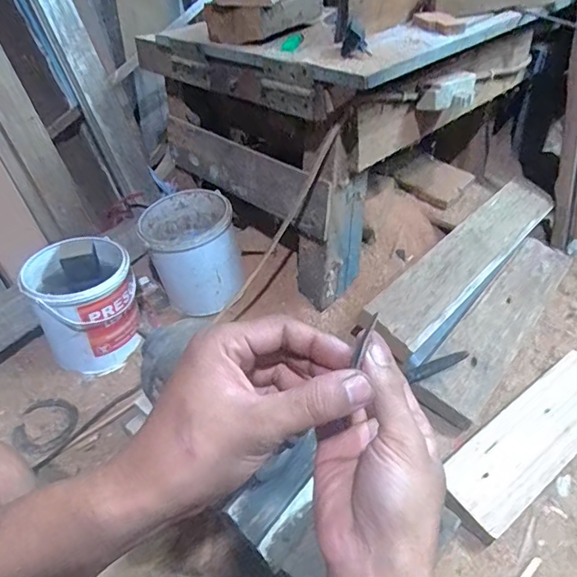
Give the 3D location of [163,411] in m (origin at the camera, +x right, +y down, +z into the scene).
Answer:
(-0.063, 0.062, 0.244)

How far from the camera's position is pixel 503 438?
74.2 cm

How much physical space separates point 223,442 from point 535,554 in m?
0.624

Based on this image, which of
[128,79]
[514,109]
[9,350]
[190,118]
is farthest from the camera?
[514,109]

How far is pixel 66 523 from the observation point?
0.233m

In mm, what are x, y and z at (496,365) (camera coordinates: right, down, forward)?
(362, 133, 843)

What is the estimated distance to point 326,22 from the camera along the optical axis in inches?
36.57

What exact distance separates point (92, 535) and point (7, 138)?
3.230 feet

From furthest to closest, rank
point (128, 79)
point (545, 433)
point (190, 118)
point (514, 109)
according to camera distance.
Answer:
1. point (514, 109)
2. point (128, 79)
3. point (190, 118)
4. point (545, 433)

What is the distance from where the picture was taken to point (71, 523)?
0.764 feet

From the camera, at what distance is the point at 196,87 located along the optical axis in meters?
0.920

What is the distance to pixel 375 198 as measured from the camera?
3.293ft

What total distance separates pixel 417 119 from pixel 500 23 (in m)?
0.204

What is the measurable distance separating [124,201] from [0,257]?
0.275 metres

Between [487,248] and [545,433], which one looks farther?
[487,248]

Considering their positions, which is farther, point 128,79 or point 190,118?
point 128,79

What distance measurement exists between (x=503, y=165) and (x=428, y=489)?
51.39 inches

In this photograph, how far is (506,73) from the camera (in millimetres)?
1021

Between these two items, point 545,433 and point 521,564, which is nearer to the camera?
point 521,564

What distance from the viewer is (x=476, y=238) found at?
3.305ft

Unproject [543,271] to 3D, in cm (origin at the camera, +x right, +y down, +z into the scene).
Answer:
(55.3, -3.6, 104.9)

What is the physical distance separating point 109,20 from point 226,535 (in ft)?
4.458

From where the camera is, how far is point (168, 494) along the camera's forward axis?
230mm
